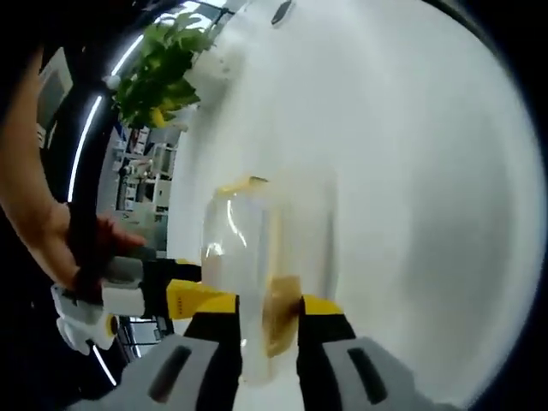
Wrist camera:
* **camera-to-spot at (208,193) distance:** 38.9 cm
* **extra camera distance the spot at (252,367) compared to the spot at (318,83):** 5.5 cm
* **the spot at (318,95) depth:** 16.6 cm
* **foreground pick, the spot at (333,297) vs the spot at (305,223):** the spot at (333,297)
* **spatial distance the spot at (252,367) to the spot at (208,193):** 36.6 cm
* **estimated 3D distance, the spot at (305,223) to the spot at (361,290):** 8.4 cm
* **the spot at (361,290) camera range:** 12.1 cm
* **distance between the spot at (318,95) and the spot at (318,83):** 1.9 cm
